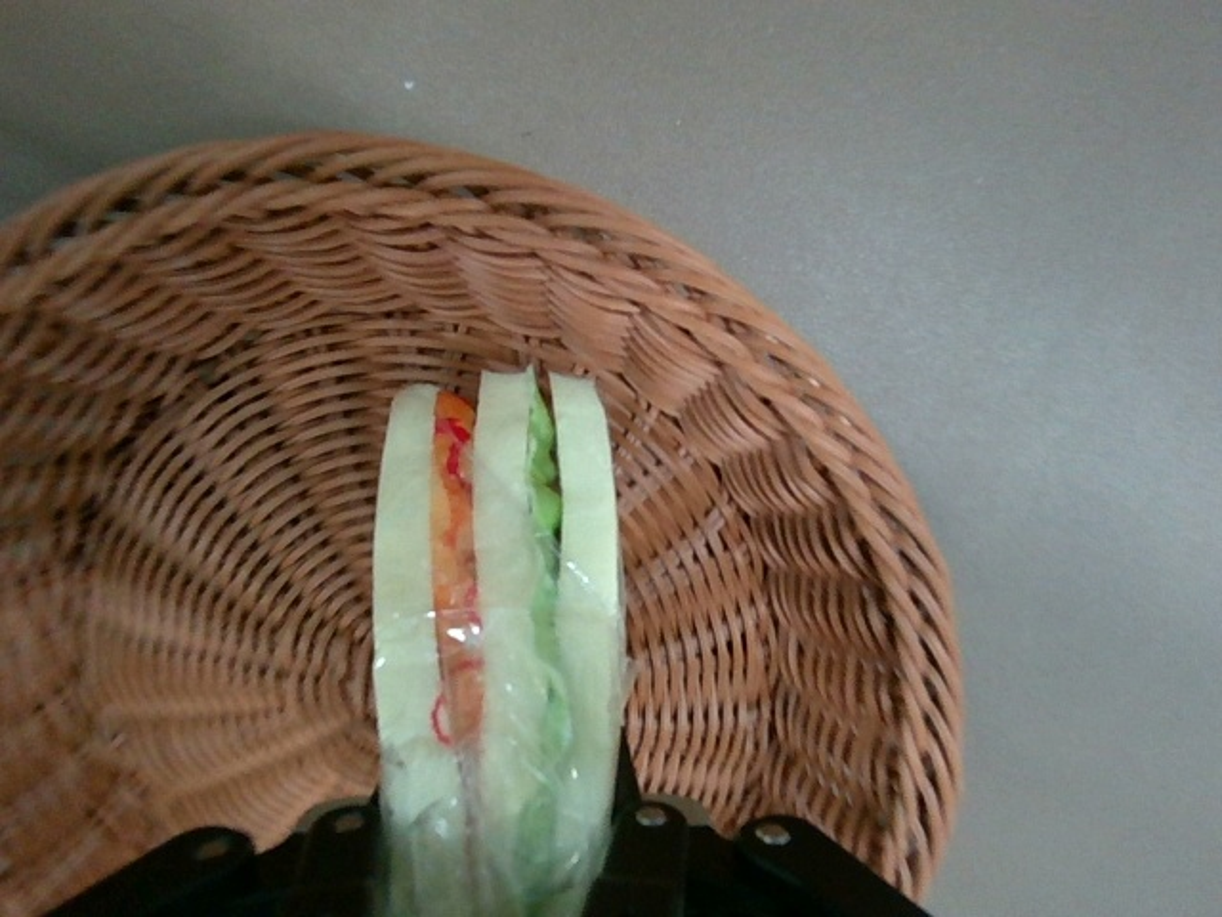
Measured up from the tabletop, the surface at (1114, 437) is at 0.0 centimeters.
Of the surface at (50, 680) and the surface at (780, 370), the surface at (50, 680) is lower.
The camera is 21.5 centimeters above the tabletop.
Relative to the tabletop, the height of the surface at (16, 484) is 2.5 centimeters.
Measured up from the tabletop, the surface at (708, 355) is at 4.3 centimeters.
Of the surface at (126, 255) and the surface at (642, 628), the surface at (642, 628) is lower.
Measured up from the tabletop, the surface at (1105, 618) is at 0.0 centimeters.
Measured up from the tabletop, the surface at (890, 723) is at 4.8 centimeters.
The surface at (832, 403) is 5.0 centimeters above the tabletop.
